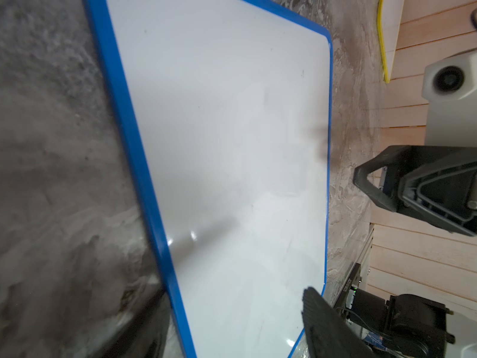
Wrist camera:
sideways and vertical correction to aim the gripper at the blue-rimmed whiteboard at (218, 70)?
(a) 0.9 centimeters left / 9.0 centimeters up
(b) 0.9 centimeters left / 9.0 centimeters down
a
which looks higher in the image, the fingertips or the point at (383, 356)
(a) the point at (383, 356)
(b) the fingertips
b
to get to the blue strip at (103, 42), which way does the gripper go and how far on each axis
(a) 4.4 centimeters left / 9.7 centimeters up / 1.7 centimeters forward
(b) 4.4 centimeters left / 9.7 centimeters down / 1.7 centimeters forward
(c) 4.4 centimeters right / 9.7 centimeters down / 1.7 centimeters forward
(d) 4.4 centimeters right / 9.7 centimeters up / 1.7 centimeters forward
a
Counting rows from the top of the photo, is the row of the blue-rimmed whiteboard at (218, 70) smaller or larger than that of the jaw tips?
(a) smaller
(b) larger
a
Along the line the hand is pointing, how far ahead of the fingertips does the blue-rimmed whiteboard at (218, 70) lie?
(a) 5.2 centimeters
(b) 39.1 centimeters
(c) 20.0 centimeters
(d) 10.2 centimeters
a
